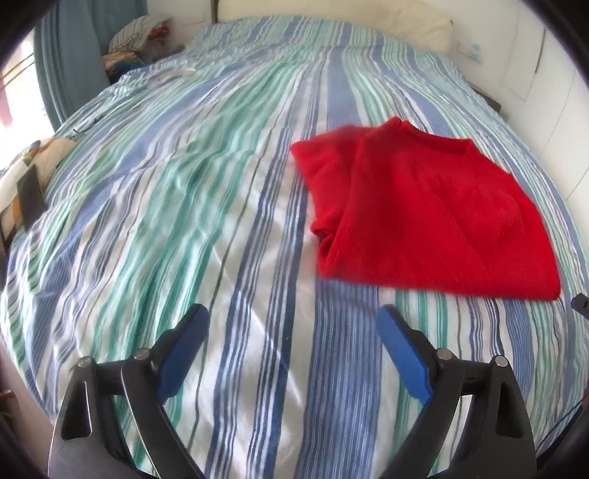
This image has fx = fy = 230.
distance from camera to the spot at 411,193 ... 20.4 centimetres
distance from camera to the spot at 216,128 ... 28.3 centimetres
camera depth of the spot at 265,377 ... 12.8 centimetres
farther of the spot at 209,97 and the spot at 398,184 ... the spot at 209,97
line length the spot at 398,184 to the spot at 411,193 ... 1.6 centimetres
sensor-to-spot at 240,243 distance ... 18.4 centimetres
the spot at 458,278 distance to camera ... 15.6 centimetres
